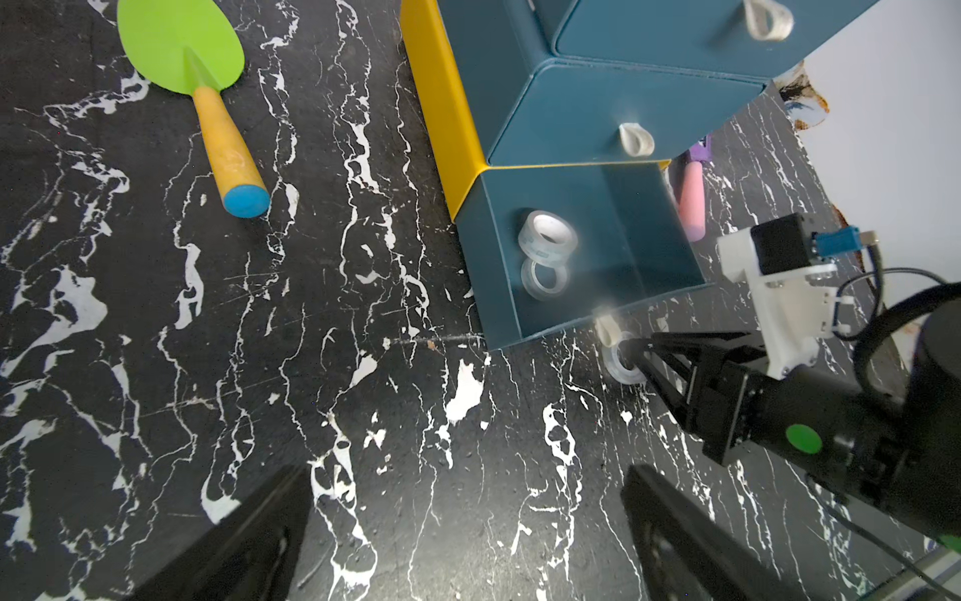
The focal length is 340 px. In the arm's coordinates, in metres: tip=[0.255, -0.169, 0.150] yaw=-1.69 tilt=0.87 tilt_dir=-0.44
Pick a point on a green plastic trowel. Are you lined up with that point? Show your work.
Green plastic trowel: pixel (178, 36)
Spot straight below the gripper: (395, 449)
Gap right in the image ≈ -0.178 m
Gap up in the image ≈ 0.267 m
Image right, in the arm's axes = (cos(yaw), sin(yaw)) = (cos(-1.69), sin(-1.69)) = (-0.119, -0.993)
Image up, in the arm's axes = (-sin(yaw), cos(yaw)) = (0.993, -0.119)
Move = gap right * image right + gap up * image up = -0.178 * (-0.119, -0.993) + 0.267 * (0.993, -0.119) = (0.286, 0.145) m
New position = tip + move = (0.255, -0.169) + (0.286, 0.145) = (0.541, -0.024) m
Length of the move = sqrt(0.286^2 + 0.145^2) = 0.321 m
Lined up (within 0.02 m)? 0.321 >= 0.02, so no
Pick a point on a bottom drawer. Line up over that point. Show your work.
Bottom drawer: pixel (632, 264)
Spot straight below the gripper: (395, 449)
Gap right in the image ≈ 0.220 m
Gap up in the image ≈ 0.153 m
Image right, in the arm's axes = (cos(yaw), sin(yaw)) = (cos(-1.69), sin(-1.69)) = (-0.119, -0.993)
Image up, in the arm's axes = (-sin(yaw), cos(yaw)) = (0.993, -0.119)
Move = gap right * image right + gap up * image up = 0.220 * (-0.119, -0.993) + 0.153 * (0.993, -0.119) = (0.126, -0.237) m
New position = tip + move = (0.255, -0.169) + (0.126, -0.237) = (0.381, -0.406) m
Length of the move = sqrt(0.126^2 + (-0.237)^2) = 0.268 m
Already lined up (within 0.02 m)? 0.268 >= 0.02, so no
